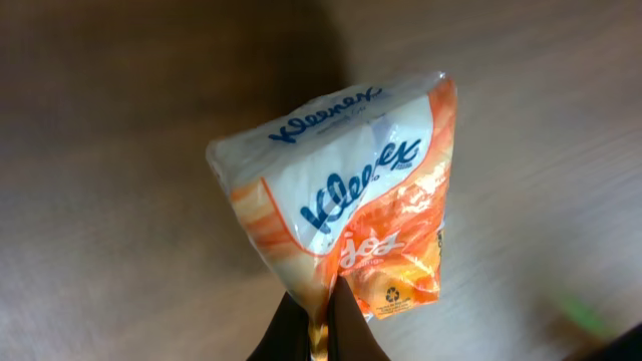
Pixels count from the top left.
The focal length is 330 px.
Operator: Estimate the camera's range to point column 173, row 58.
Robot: 0.076 m.
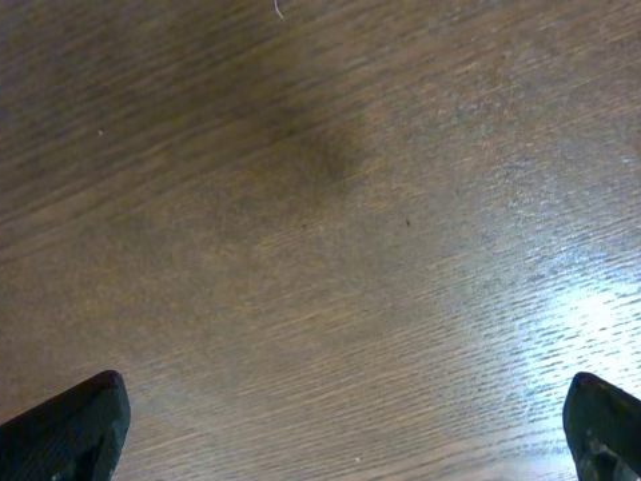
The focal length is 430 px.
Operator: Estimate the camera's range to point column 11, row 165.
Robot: 0.170 m.
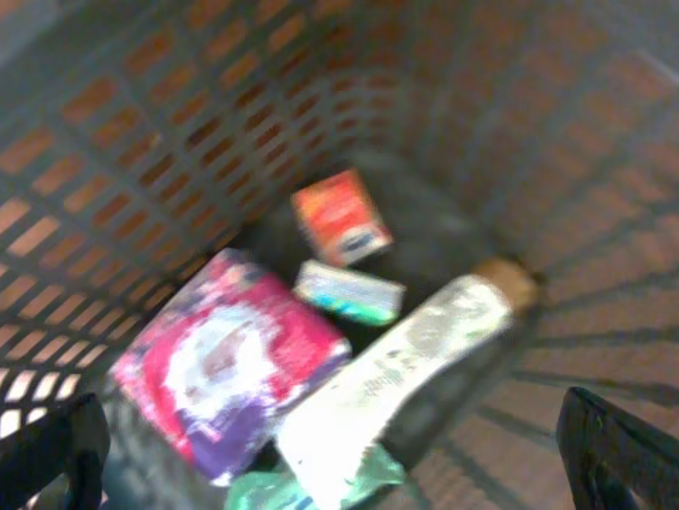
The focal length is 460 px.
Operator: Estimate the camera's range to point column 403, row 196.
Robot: 0.403 m.
